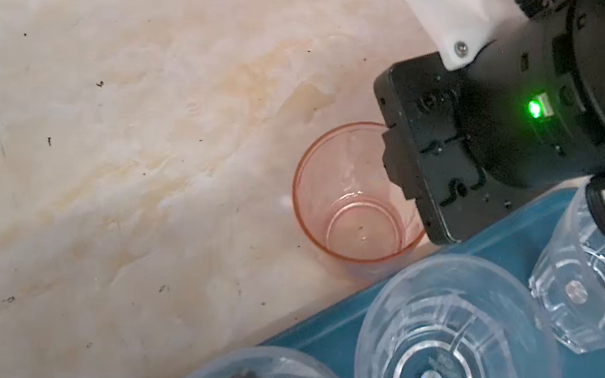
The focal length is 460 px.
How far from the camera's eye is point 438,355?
0.269 m

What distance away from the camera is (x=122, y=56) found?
1.262 feet

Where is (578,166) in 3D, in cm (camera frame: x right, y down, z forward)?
(8.6, -0.6, 12.9)

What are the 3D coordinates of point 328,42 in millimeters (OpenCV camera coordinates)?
(24, -113, 377)

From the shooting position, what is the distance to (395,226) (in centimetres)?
30.8

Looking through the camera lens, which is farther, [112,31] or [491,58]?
[112,31]

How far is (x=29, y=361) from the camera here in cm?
30.3

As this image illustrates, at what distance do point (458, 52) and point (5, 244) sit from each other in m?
0.290

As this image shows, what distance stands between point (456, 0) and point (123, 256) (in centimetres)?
24.9

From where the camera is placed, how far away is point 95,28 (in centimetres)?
39.7

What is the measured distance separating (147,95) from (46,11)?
11.1cm

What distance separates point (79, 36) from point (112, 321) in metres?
0.207

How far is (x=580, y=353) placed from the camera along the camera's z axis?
260mm

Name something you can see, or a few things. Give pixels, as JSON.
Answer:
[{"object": "pink glass", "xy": [349, 202]}]

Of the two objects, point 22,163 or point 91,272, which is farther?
point 22,163

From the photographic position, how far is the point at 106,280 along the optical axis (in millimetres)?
316

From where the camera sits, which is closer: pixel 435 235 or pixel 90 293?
pixel 435 235

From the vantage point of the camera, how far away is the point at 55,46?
0.392 metres
